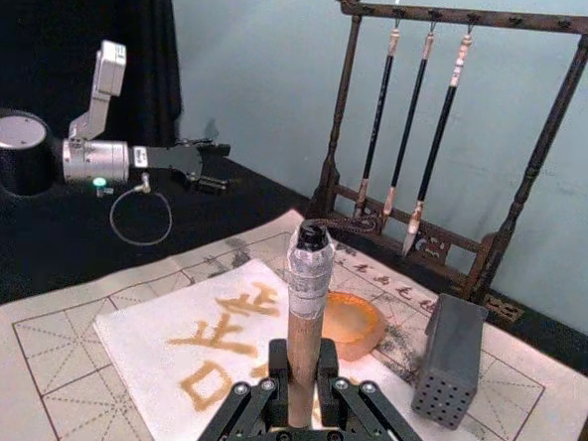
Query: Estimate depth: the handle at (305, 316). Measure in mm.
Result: Its depth is about 129 millimeters.
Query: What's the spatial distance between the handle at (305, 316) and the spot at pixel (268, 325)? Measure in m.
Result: That's roughly 0.336 meters.
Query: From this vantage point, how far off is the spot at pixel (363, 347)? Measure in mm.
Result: Its depth is about 422 millimeters.
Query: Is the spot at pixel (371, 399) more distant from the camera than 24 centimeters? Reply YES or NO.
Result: NO
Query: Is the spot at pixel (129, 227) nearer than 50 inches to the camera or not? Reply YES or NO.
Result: YES
